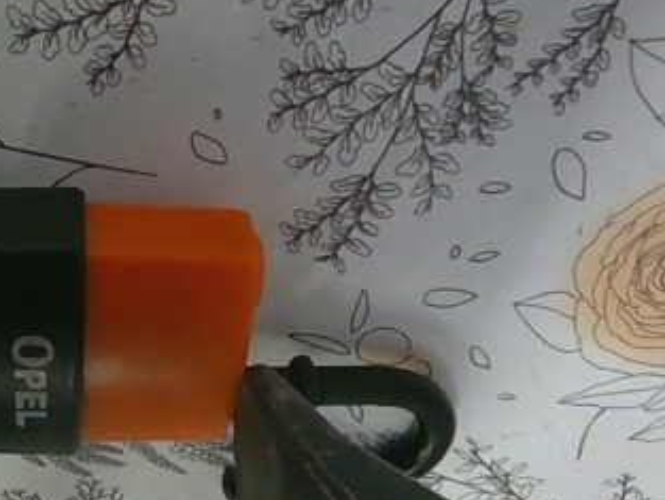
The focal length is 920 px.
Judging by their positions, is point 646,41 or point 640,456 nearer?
point 646,41

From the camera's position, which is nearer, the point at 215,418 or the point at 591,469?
the point at 215,418

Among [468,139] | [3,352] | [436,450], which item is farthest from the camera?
[436,450]

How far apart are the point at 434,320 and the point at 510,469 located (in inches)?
1.62

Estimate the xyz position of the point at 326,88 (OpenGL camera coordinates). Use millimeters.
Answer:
(-2, 24, -141)

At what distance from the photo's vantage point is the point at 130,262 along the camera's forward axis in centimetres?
12.7

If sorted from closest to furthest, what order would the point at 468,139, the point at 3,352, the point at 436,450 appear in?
the point at 3,352 < the point at 468,139 < the point at 436,450

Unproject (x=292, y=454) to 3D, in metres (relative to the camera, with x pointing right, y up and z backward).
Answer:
(-0.005, -0.023, -0.103)

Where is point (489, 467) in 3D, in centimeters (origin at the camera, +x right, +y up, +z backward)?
(2.9, -4.2, -18.8)

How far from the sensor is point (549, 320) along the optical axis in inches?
6.72

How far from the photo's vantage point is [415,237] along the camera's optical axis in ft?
0.517

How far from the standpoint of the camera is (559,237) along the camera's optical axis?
16.2cm

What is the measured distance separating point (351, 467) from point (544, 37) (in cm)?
7.4

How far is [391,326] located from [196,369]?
0.135 feet

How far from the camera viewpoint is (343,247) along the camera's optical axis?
0.513ft

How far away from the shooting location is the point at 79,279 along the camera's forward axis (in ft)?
0.409

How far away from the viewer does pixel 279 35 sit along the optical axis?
0.135 m

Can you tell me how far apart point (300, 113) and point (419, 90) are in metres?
0.018

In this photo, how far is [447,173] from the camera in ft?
0.498

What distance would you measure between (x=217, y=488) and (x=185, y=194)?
0.066m

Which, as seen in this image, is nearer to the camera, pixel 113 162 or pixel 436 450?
pixel 113 162

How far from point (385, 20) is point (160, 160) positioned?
39mm

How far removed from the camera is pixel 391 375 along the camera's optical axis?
0.544 feet
